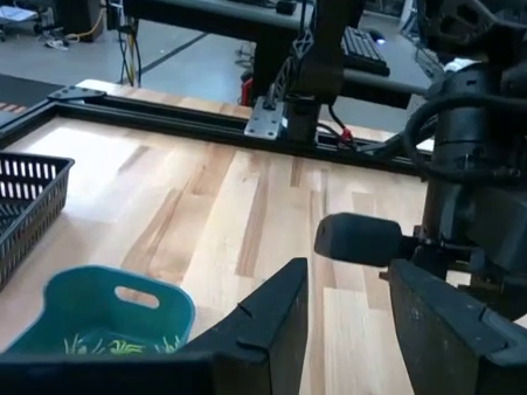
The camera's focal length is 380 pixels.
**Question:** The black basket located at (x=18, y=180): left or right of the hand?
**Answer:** Left

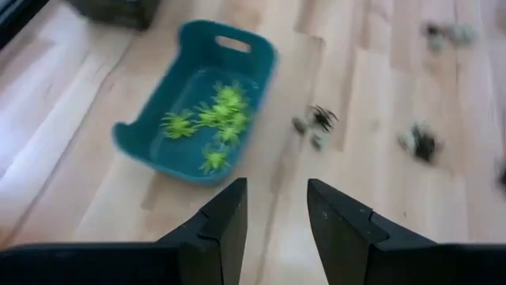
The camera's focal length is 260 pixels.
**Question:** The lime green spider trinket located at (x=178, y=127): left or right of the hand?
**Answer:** Left

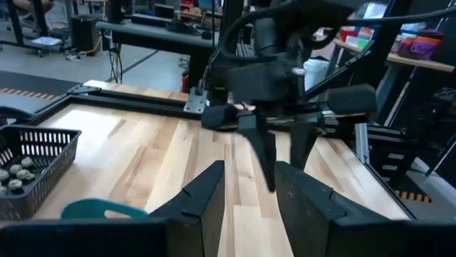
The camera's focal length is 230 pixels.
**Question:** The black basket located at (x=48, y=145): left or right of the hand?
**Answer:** Left

